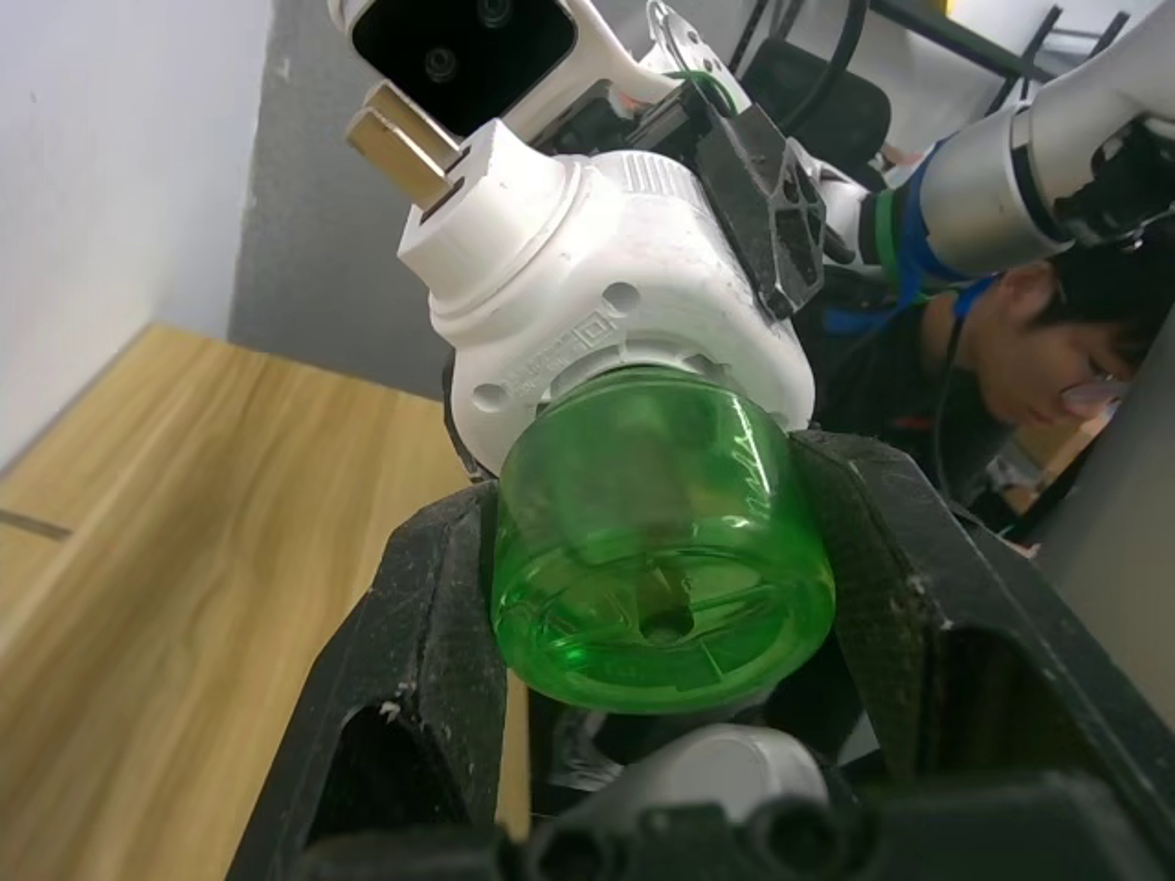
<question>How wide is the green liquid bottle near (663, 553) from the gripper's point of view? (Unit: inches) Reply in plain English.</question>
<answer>The green liquid bottle near (663, 553) is roughly 1.5 inches across.</answer>
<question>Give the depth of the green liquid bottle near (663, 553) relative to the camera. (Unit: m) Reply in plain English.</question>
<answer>The camera sees the green liquid bottle near (663, 553) at a depth of 0.081 meters.</answer>
